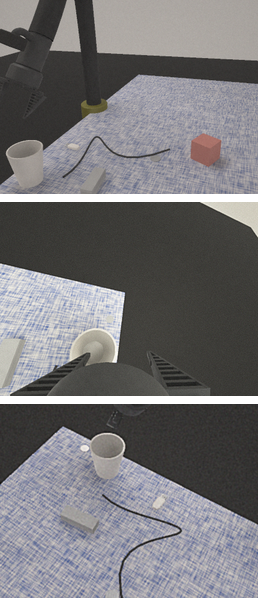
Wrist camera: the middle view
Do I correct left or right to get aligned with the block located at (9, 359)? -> Confirmed: left.
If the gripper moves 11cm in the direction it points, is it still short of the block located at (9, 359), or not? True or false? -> false
